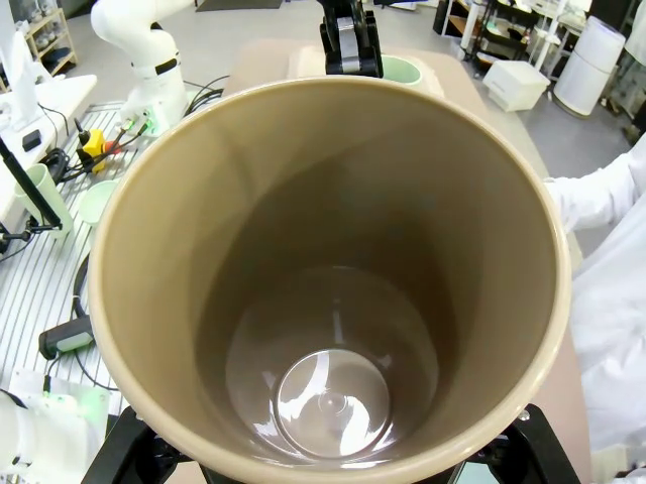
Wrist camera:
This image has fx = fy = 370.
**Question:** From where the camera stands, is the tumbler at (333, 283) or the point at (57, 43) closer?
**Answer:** the tumbler at (333, 283)

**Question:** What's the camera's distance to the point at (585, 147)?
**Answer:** 7.0 feet

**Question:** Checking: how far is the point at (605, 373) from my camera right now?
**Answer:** 1.2 feet

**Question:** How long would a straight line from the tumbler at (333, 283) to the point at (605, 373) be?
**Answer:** 1.5 feet

